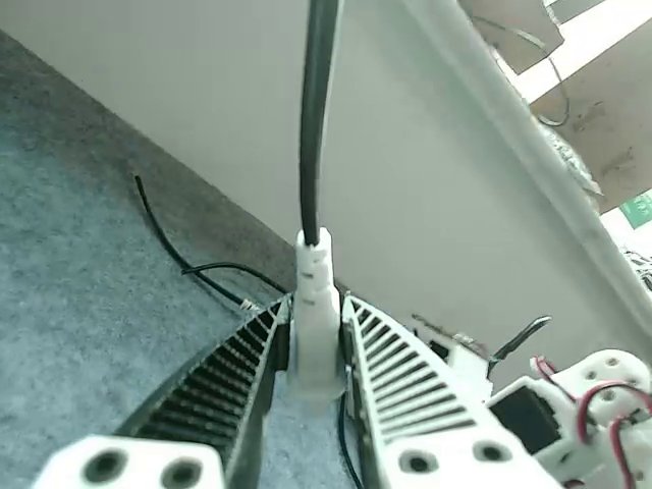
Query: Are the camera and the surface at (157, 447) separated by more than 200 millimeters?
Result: No.
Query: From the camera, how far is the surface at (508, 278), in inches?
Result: 21.2 inches.
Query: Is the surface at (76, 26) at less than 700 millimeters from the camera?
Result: Yes.
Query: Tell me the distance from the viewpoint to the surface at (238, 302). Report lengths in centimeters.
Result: 35.4 centimeters.
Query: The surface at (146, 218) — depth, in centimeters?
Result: 34.6 centimeters.
